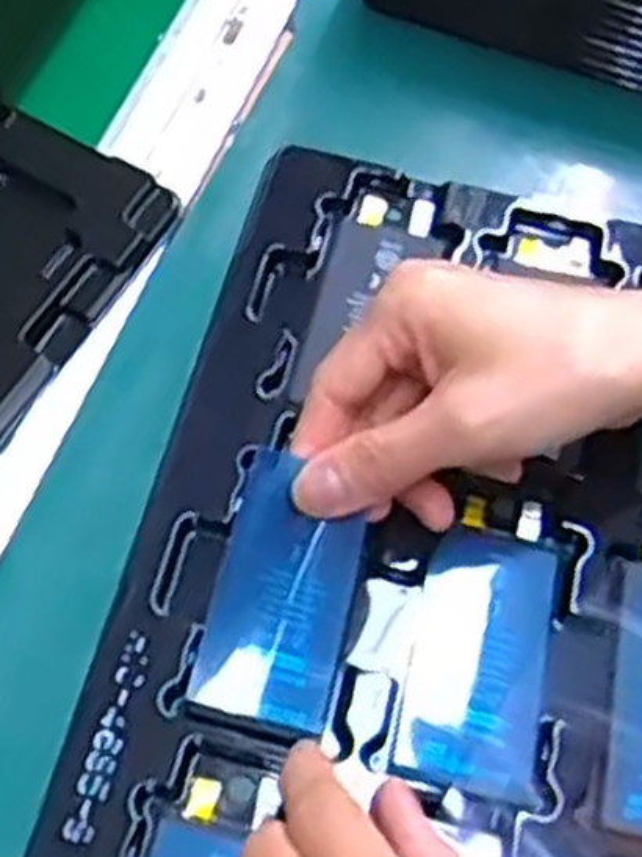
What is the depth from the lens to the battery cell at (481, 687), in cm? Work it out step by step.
Edge pixels: (502, 537), (461, 792)
Physical size parallel to the image plane ≈ 8.3 cm
Size in the image = √((502 - 461)² + (792 - 537)²) = 258 px
Focal length ≈ 1200 px
Depth = focal length · physical size / size in the image = 1200 · 8.3 / 258 = 38.6 cm
